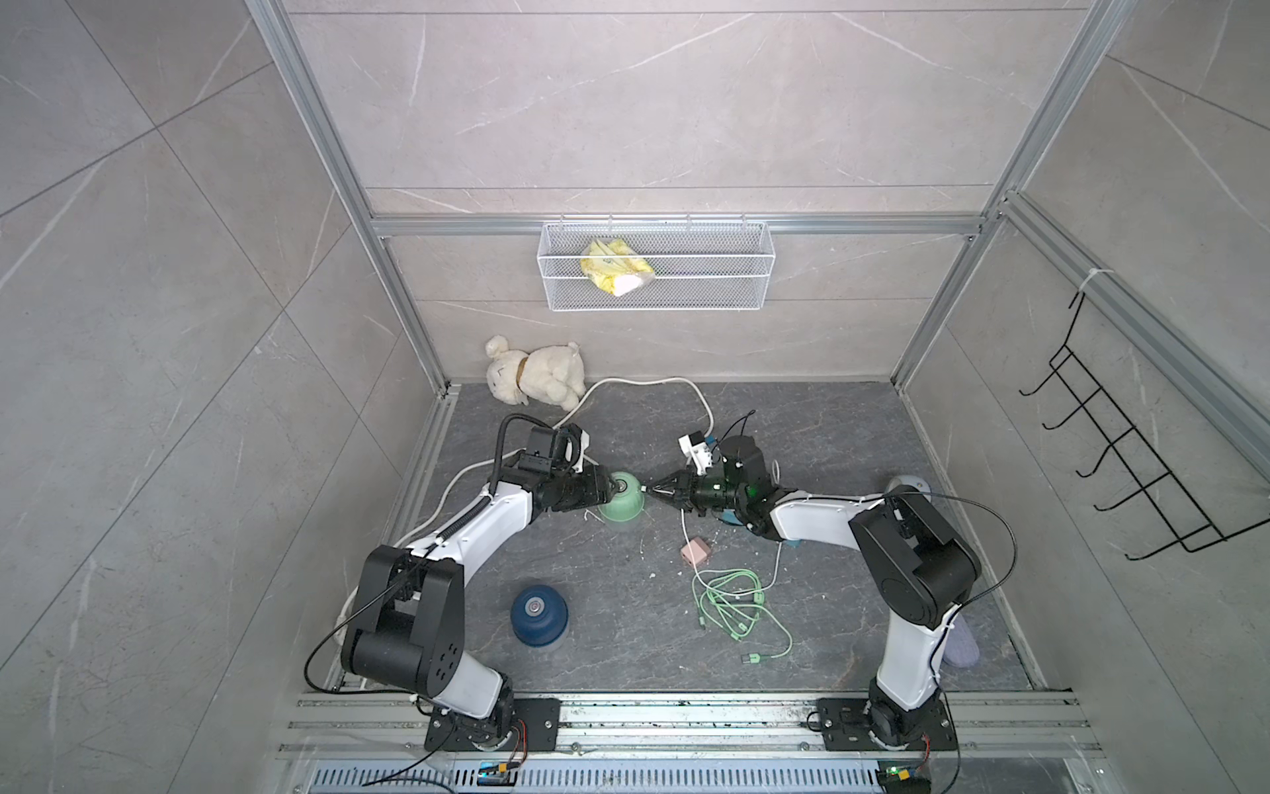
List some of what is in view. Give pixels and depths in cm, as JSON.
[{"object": "green USB cable", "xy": [732, 598], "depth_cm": 88.0}, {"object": "pink USB charger adapter", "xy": [696, 551], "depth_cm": 91.5}, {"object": "white plush teddy bear", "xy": [549, 374], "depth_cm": 111.0}, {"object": "black wire hook rack", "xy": [1110, 446], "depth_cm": 69.9}, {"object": "aluminium base rail", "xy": [1016, 723], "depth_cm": 76.3}, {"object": "yellow packet in basket", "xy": [612, 264], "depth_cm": 87.0}]
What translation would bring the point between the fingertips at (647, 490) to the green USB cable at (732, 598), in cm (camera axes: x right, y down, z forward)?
15.6, 19.5, -1.0
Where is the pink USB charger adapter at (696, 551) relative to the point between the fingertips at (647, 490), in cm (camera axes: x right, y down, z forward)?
9.4, 11.9, 2.5
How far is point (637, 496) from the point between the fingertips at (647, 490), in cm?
2.2
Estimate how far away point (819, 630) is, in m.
0.847
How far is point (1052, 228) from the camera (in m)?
0.793
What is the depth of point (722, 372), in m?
1.268
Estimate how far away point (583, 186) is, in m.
0.901
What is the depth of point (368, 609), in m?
0.453
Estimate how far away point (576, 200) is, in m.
0.915
